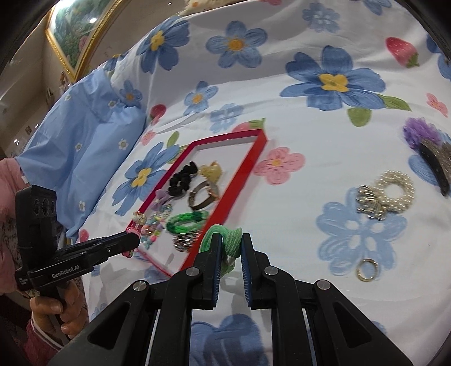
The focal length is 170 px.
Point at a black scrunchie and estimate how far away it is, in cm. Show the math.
Location: (179, 183)
Edges: (168, 192), (197, 168)
Size in pixels = √((197 − 168)² + (192 − 168)²) = 38 px
True size ≈ 7.9 cm
Distance = focal length × true size / size in pixels = 170 × 7.9 / 38 = 35.3 cm
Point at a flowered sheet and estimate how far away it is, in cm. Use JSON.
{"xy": [332, 78], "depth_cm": 30.8}
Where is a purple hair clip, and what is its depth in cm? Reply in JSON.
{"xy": [162, 196], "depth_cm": 33.0}
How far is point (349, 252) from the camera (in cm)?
13.7
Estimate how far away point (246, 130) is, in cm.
35.9
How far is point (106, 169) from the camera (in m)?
0.580
